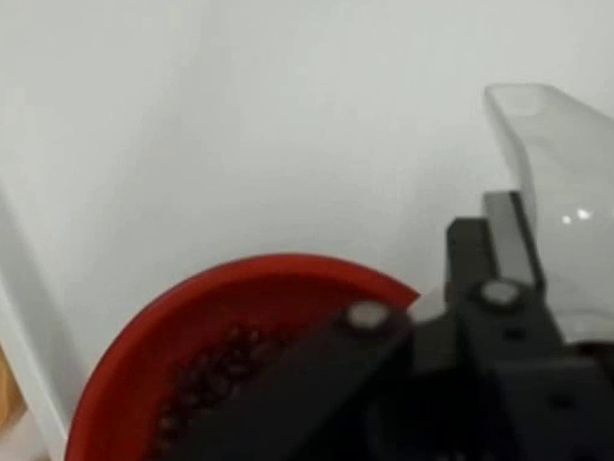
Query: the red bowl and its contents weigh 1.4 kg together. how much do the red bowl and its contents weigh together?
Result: 1.4 kg
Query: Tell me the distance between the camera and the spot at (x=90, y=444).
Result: 34.5 cm
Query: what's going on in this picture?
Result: a dark gripper is reaching over a white surface, with a red bowl of small dark bits below it and a clear or whitish plastic-looking item on the right.
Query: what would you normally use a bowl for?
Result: it's used for holding food or other loose items.
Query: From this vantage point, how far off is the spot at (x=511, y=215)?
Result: 15.5 cm
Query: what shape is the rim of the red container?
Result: round
